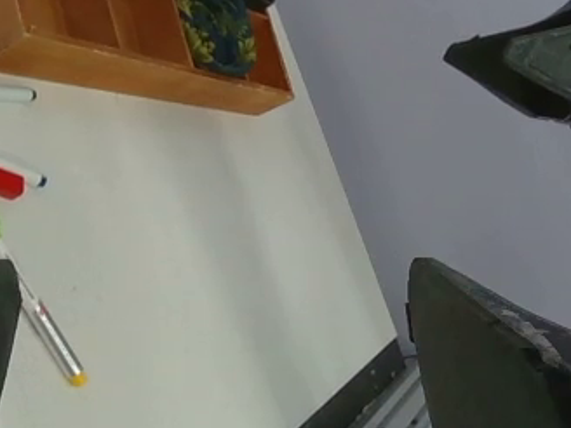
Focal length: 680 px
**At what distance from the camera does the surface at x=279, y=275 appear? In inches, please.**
Estimated at 25.4 in.

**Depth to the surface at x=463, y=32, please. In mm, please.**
That's 818 mm.

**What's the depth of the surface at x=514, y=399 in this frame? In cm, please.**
It's about 10.0 cm away.

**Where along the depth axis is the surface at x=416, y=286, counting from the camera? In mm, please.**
About 144 mm.

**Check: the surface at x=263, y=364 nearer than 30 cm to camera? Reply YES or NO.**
NO

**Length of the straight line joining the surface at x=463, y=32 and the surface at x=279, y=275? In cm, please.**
Approximately 38.9 cm.

